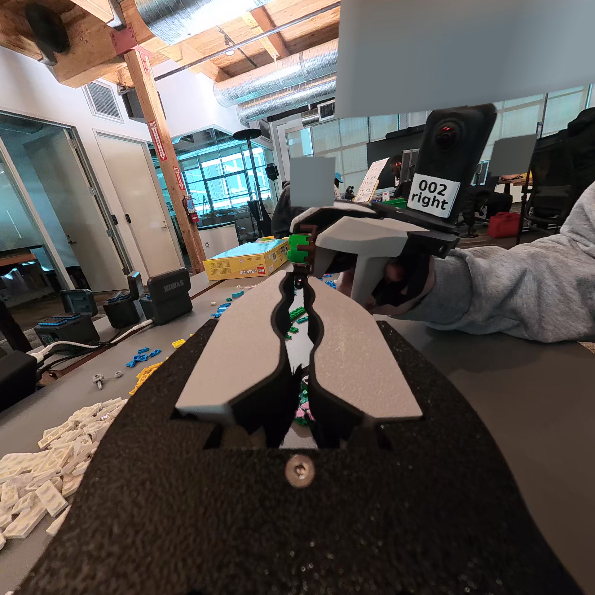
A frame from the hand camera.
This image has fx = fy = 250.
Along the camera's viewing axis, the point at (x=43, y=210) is 13 feet out.
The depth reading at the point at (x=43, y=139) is 11 feet.
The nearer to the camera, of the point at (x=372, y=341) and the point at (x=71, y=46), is the point at (x=372, y=341).
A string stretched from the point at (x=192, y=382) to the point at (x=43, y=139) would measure 17 feet.
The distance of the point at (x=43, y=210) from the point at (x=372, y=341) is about 19 feet.
